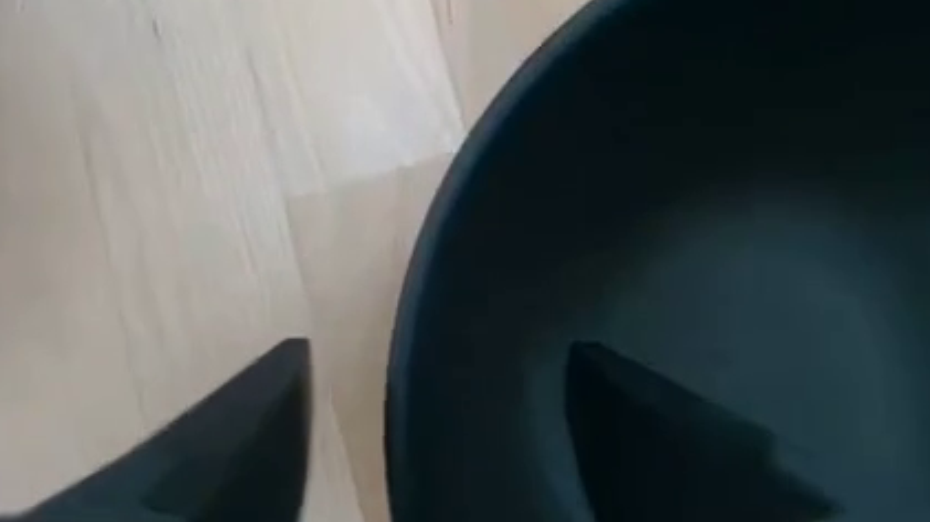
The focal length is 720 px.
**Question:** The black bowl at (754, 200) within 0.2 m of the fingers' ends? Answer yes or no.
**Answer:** yes

